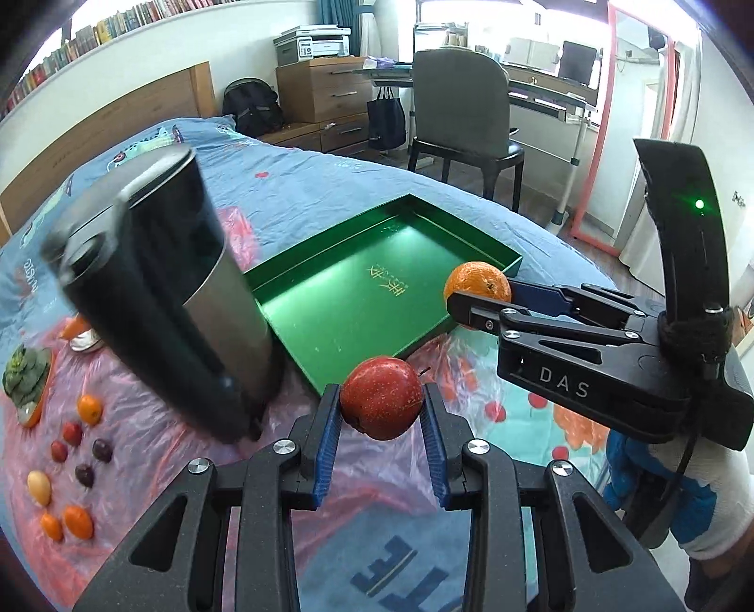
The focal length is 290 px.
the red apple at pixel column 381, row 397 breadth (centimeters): 3.1
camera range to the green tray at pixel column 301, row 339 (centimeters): 31.2
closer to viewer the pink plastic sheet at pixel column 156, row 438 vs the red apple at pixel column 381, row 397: red apple
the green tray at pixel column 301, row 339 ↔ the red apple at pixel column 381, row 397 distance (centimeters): 22.9
